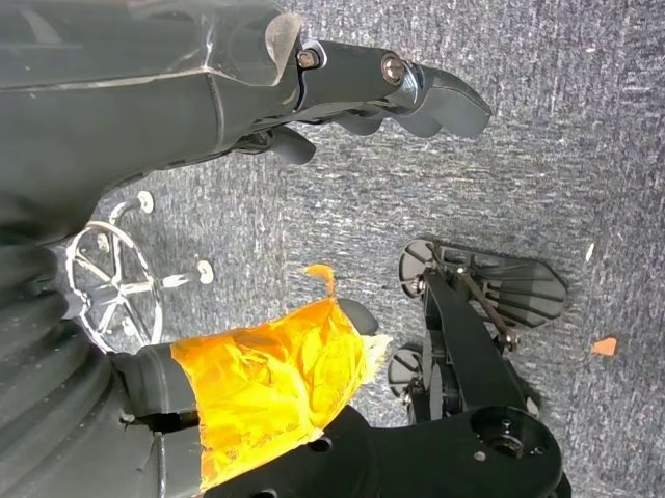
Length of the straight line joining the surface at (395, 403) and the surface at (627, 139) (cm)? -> 55cm.
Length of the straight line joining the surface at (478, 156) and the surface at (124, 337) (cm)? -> 93cm.
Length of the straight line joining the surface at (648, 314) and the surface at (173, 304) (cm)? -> 90cm.
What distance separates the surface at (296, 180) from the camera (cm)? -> 79cm.
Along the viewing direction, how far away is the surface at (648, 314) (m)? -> 0.54m.
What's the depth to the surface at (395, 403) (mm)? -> 789mm.
